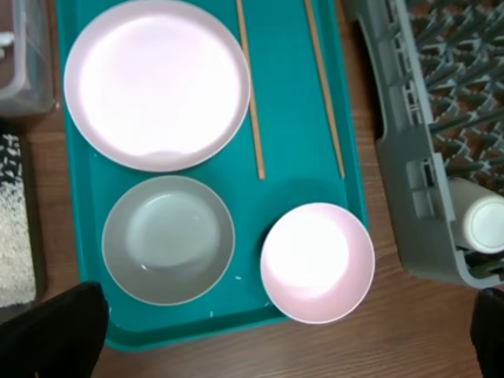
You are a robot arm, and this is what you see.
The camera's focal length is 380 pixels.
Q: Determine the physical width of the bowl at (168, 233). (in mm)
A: 123
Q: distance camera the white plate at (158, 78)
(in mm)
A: 412
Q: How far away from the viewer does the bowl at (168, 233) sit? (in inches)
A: 15.4
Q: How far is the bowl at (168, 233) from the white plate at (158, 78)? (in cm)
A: 16.7
